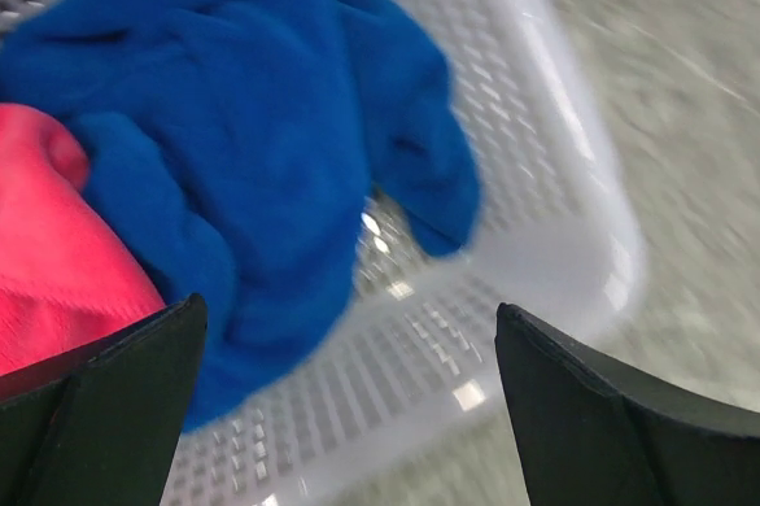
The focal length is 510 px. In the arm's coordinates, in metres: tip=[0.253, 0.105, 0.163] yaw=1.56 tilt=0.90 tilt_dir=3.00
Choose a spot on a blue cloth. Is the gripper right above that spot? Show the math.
Blue cloth: pixel (217, 90)
Spot straight below the gripper: (324, 291)
Error right in the picture ≈ -0.050 m
Error up in the picture ≈ 0.090 m
Picture right, in the arm's axes = (cos(yaw), sin(yaw)) = (cos(1.56), sin(1.56)) = (0.011, 1.000)
Picture up, in the arm's axes = (-sin(yaw), cos(yaw)) = (-1.000, 0.011)
Move = error right × picture right + error up × picture up = -0.050 × (0.011, 1.000) + 0.090 × (-1.000, 0.011) = (-0.091, -0.049) m
New position = tip + move = (0.253, 0.105) + (-0.091, -0.049) = (0.162, 0.056) m
Distance to move = √((-0.091)² + (-0.049)²) = 0.103 m
Lined up (within 0.02 m)? 0.103 ≥ 0.02, so no
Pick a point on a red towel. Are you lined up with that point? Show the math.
Red towel: pixel (49, 282)
Spot straight below the gripper: (324, 291)
Error right in the picture ≈ -0.104 m
Error up in the picture ≈ 0.007 m
Picture right, in the arm's axes = (cos(yaw), sin(yaw)) = (cos(1.56), sin(1.56)) = (0.011, 1.000)
Picture up, in the arm's axes = (-sin(yaw), cos(yaw)) = (-1.000, 0.011)
Move = error right × picture right + error up × picture up = -0.104 × (0.011, 1.000) + 0.007 × (-1.000, 0.011) = (-0.008, -0.104) m
New position = tip + move = (0.253, 0.105) + (-0.008, -0.104) = (0.245, 0.001) m
Distance to move = √((-0.008)² + (-0.104)²) = 0.104 m
Lined up (within 0.02 m)? 0.104 ≥ 0.02, so no
